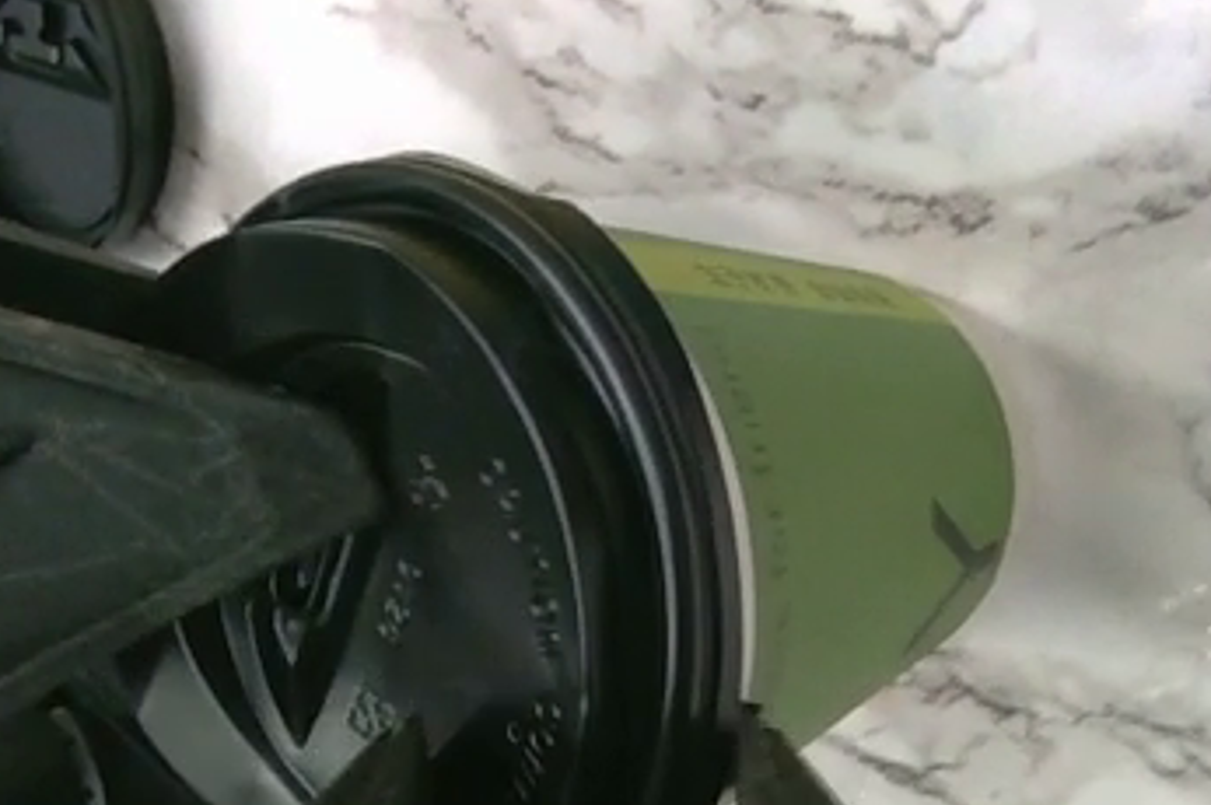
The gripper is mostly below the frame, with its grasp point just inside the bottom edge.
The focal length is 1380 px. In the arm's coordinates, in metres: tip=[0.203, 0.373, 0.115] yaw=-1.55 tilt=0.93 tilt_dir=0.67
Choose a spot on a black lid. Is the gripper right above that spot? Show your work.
Black lid: at (29, 85)
Where the gripper would land: (586, 766)
Error right in the picture ~ -0.261 m
Error up in the picture ~ 0.112 m
Picture right, in the arm's axes = (cos(yaw), sin(yaw)) = (cos(-1.55), sin(-1.55)) = (0.021, -1.000)
Picture up, in the arm's axes = (-sin(yaw), cos(yaw)) = (1.000, 0.021)
Move = error right * picture right + error up * picture up = -0.261 * (0.021, -1.000) + 0.112 * (1.000, 0.021) = (0.107, 0.263) m
New position = tip + move = (0.203, 0.373) + (0.107, 0.263) = (0.310, 0.636) m
Distance to move = sqrt(0.107**2 + 0.263**2) = 0.284 m
Lined up (within 0.02 m)? 0.284 >= 0.02, so no
